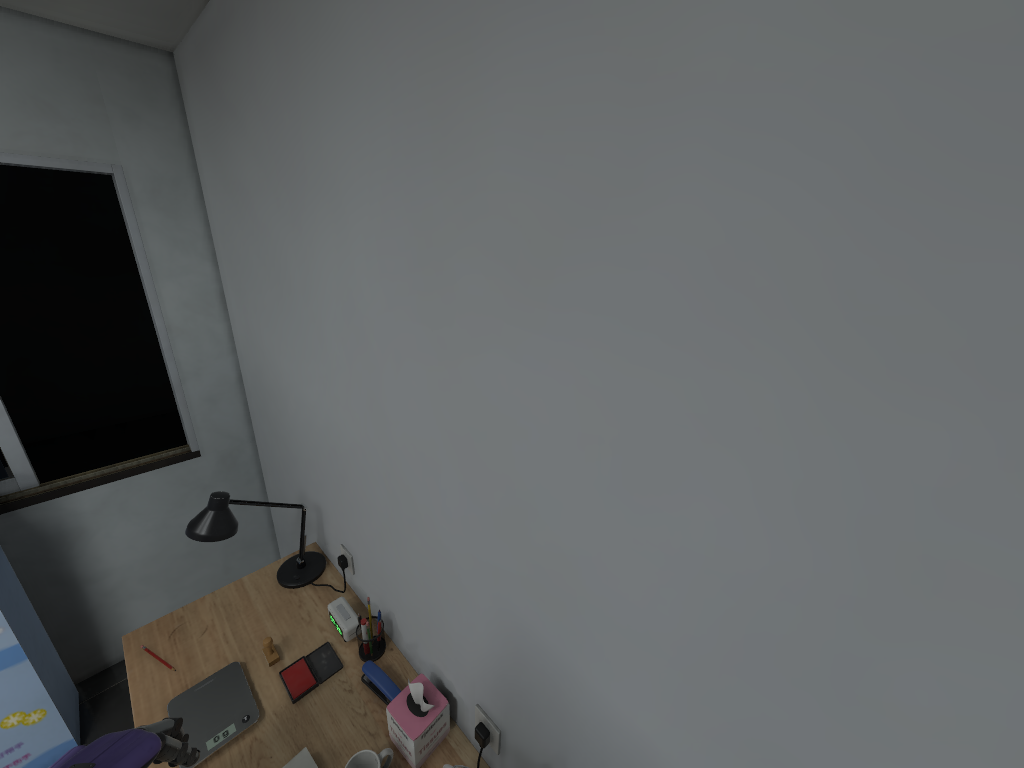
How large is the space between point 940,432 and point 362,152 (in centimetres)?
90.0

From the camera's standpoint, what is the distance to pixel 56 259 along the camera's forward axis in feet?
11.370

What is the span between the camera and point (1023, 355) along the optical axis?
266 millimetres

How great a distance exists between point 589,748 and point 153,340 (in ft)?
17.131

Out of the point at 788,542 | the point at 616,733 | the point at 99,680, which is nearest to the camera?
the point at 788,542

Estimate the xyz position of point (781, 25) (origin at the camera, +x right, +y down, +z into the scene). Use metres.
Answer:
(0.211, -0.281, 0.311)

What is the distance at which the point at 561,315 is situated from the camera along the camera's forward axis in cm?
52.2

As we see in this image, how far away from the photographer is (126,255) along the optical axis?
12.365 feet

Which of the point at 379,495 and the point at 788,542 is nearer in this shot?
the point at 788,542

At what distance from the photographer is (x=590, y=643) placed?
2.071 feet

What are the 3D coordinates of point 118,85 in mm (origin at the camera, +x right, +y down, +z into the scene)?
(-1386, -1051, 1396)

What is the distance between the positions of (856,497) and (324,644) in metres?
1.469

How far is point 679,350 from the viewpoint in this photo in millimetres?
425

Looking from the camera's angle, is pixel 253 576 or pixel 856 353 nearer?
pixel 856 353

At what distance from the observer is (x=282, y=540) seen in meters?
2.173

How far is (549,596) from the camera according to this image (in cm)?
67.6

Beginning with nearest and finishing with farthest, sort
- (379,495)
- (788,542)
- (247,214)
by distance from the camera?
(788,542) → (379,495) → (247,214)

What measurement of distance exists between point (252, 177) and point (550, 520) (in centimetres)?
131.9

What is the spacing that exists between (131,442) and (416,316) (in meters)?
4.576

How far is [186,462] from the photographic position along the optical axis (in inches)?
73.02

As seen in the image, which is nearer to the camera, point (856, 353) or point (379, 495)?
point (856, 353)

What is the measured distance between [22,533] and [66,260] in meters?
3.306

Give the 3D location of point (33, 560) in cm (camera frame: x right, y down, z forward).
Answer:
(-189.9, 70.0, 157.2)
